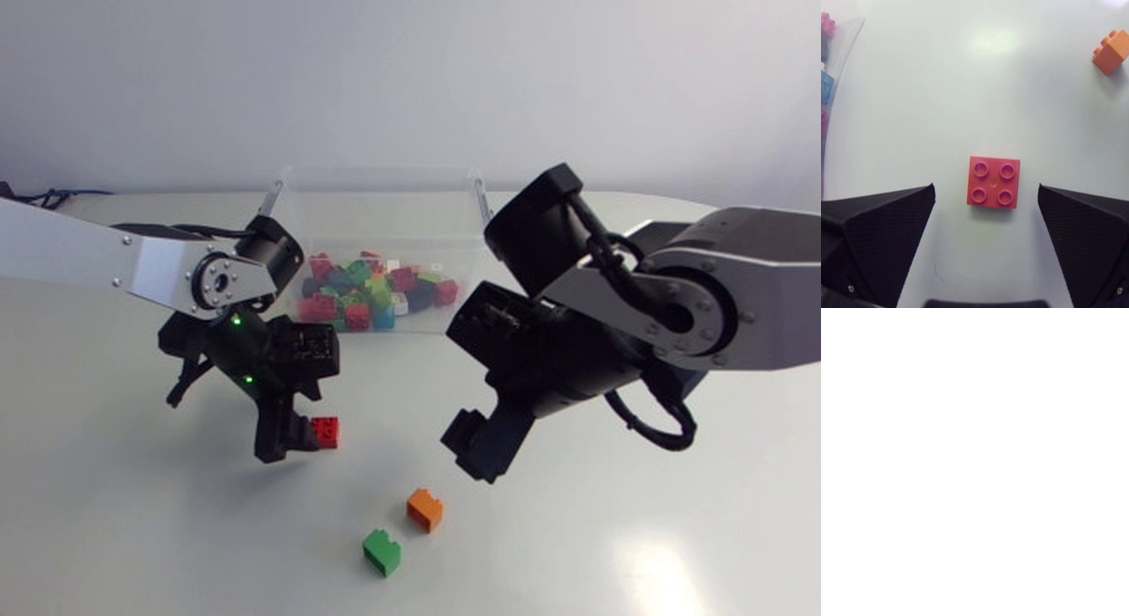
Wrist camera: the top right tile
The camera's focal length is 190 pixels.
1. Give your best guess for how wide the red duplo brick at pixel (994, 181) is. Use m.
~0.031 m
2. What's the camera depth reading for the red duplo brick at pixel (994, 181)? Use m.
~0.117 m
